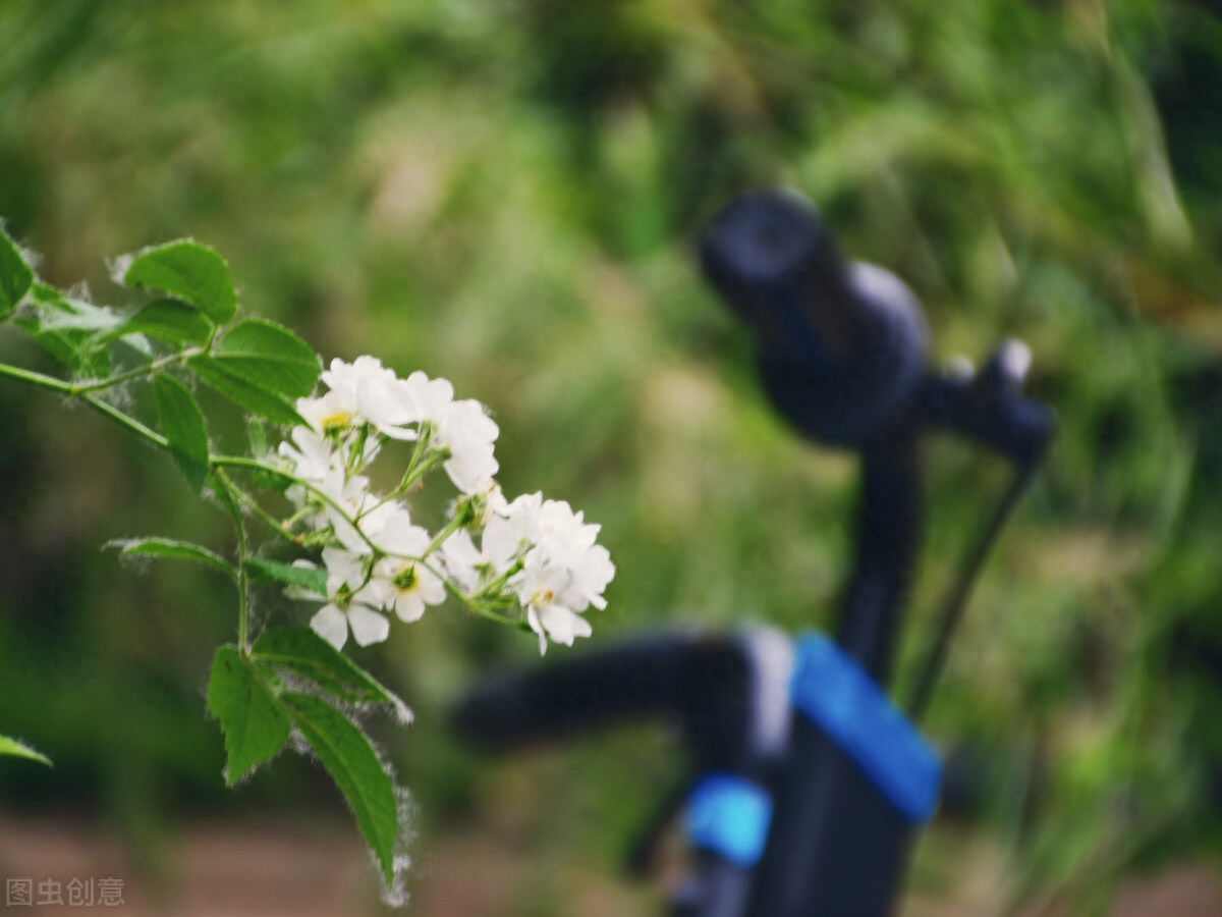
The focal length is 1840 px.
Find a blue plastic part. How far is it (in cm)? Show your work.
Location: (867, 726)
Edges: (798, 641), (935, 807)
Size in the image = √((935 - 798)² + (807 - 641)²) = 215 px
True size ≈ 8.0 cm
Depth = focal length · true size / size in the image = 1840 · 8.0 / 215 = 68.5 cm
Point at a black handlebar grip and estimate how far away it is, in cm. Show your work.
Location: (641, 691)
Edges: (457, 705), (784, 691)
Size in the image = √((784 - 457)² + (705 - 691)²) = 327 px
True size ≈ 13.5 cm
Depth = focal length · true size / size in the image = 1840 · 13.5 / 327 = 76.0 cm
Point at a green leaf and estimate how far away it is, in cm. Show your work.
Location: (350, 771)
Edges: (289, 691), (392, 879)
Size in the image = √((392 - 289)² + (879 - 691)²) = 214 px
True size ≈ 4.6 cm
Depth = focal length · true size / size in the image = 1840 · 4.6 / 214 = 39.6 cm
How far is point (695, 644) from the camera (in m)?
0.752
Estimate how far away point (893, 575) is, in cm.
71.1
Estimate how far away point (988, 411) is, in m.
0.639
